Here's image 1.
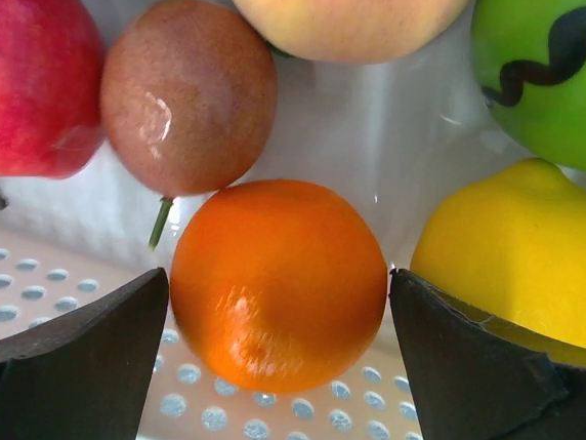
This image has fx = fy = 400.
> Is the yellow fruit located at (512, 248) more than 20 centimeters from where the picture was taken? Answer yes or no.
no
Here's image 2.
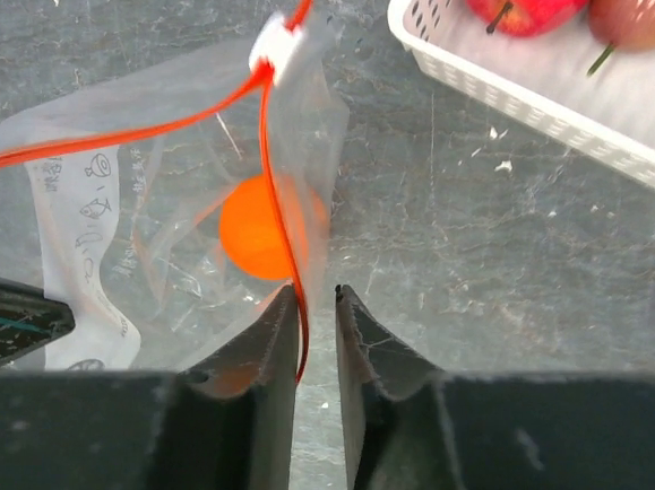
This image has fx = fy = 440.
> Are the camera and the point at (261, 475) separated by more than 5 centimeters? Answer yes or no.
yes
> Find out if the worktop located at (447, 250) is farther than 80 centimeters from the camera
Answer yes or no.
no
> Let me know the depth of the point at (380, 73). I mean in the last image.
33.8 centimeters, roughly.
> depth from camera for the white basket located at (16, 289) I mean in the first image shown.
That's 16.7 centimeters.
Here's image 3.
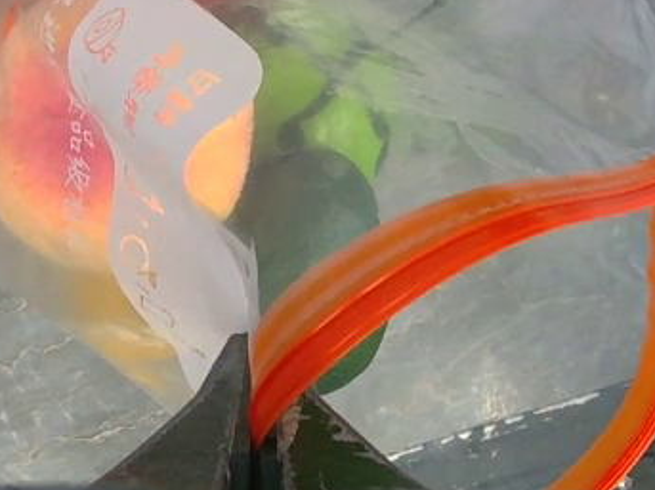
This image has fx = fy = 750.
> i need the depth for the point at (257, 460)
About 9.2 centimeters from the camera.
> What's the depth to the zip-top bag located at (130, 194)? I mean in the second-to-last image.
40.5 centimeters from the camera.
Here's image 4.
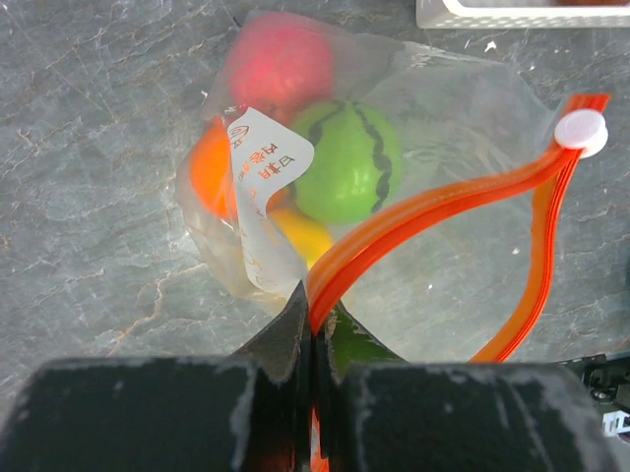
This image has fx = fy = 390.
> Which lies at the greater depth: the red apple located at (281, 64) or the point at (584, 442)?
My answer is the red apple located at (281, 64).
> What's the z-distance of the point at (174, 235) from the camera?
The point at (174, 235) sits about 34.8 centimeters away.
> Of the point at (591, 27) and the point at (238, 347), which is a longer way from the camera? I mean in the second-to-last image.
I'd go with the point at (591, 27).
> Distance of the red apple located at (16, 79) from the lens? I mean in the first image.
The red apple located at (16, 79) sits about 11.1 centimeters away.
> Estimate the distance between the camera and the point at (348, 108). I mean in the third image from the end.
Roughly 34.6 centimeters from the viewpoint.
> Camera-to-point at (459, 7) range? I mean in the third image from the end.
Depth: 31.3 centimeters.
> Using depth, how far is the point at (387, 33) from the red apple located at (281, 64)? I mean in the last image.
Approximately 9.4 centimeters.
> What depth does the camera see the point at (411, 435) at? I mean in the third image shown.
It's 44.2 centimeters away.
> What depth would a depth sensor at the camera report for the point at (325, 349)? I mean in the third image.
11.1 centimeters or so.
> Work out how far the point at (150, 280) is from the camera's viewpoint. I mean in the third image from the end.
Somewhere near 40.1 centimeters.
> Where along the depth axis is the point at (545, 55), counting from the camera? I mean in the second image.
30.3 centimeters, roughly.
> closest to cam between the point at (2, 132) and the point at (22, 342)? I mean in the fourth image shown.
The point at (2, 132) is the nearer one.
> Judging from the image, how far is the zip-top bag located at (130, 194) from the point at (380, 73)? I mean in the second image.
About 24.9 centimeters.
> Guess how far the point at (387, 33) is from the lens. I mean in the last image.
It's 32.3 centimeters away.
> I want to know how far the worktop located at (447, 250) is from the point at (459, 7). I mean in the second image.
Estimated: 17.6 centimeters.
